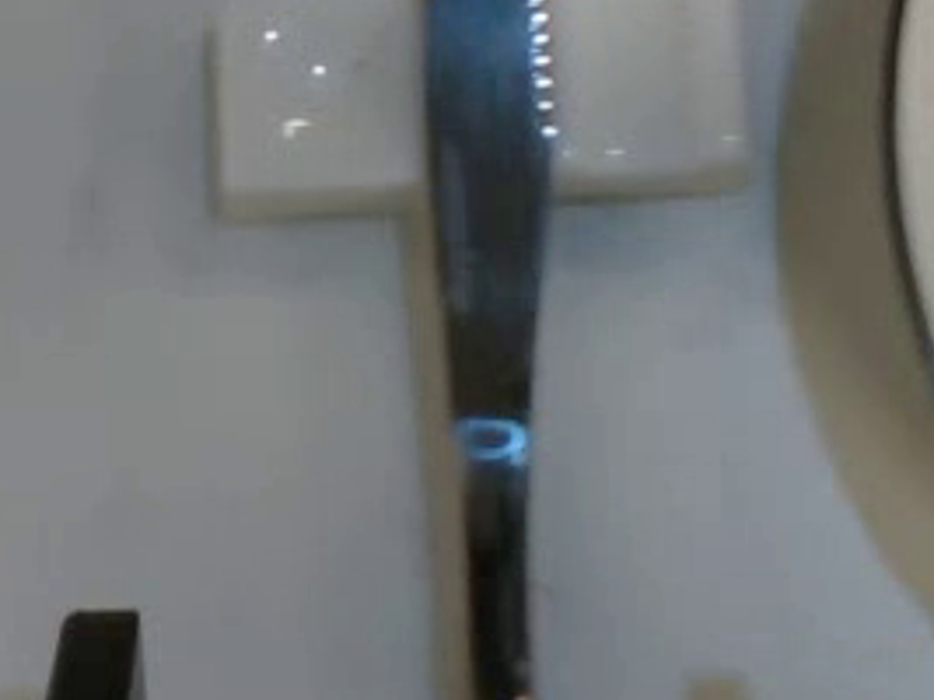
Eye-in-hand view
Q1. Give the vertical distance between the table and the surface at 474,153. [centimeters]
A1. It's 1.5cm up.

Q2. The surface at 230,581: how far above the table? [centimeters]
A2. It's 0.0cm up.

